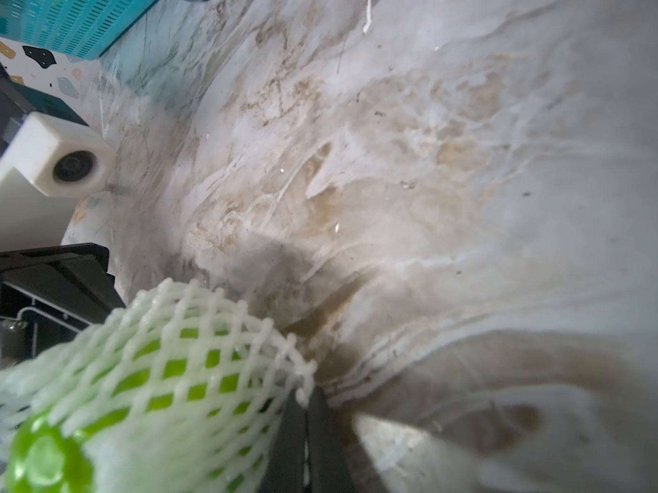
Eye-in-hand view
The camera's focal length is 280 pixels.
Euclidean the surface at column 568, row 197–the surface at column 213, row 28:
20.7cm
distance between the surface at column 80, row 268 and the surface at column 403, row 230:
17.1cm
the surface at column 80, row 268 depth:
14.3cm
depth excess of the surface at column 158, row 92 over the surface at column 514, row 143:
14.9cm
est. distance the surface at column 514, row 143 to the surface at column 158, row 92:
26.0cm
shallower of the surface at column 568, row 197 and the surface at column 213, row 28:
the surface at column 568, row 197
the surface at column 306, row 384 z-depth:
9.1cm
